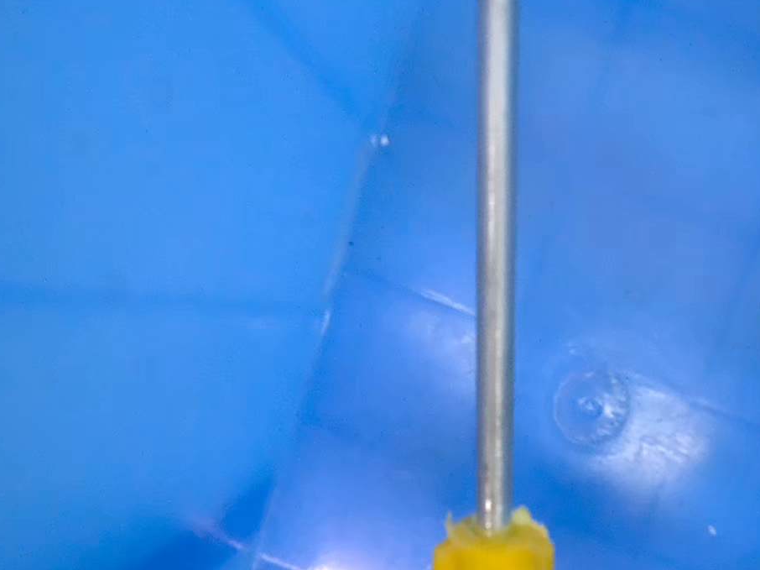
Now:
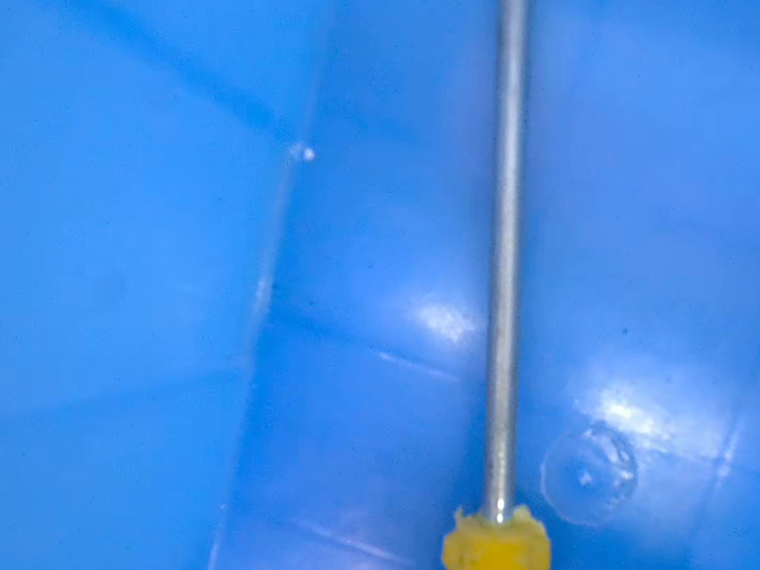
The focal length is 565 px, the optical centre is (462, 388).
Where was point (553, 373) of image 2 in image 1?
[564, 324]
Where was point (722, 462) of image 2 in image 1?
[695, 401]
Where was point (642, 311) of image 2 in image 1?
[637, 277]
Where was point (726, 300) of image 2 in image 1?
[703, 272]
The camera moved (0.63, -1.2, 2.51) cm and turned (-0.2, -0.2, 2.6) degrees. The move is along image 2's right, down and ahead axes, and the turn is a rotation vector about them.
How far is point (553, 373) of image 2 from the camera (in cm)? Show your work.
In image 1: (564, 324)
Lens distortion: small
Corrected for the turn = (564, 324) rotated by (0.2, 0.2, -2.6) degrees = (563, 317)
Shift in y = 317 − 373 = -56 px
Pixels from centre = 317 − 388 = -71 px
Depth = (focal length × move down − pixels from centre × move ahead) ÷ shift = (565 × (-1.2) − (-71) × 2.51) ÷ (-56) = (-678 − (-178.21)) ÷ (-56) = -499.79 ÷ (-56) = 8.9 cm
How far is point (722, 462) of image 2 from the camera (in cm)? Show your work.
In image 1: (695, 401)
Lens distortion: small
Corrected for the turn = (695, 401) rotated by (0.2, 0.2, -2.6) degrees = (698, 388)
Shift in y = 388 − 462 = -74 px
Pixels from centre = 388 − 388 = 0 px
Depth = (focal length × move down − pixels from centre × move ahead) ÷ shift = (565 × (-1.2) − 0 × 2.51) ÷ (-74) = (-678 − 0) ÷ (-74) = -678 ÷ (-74) = 9.2 cm
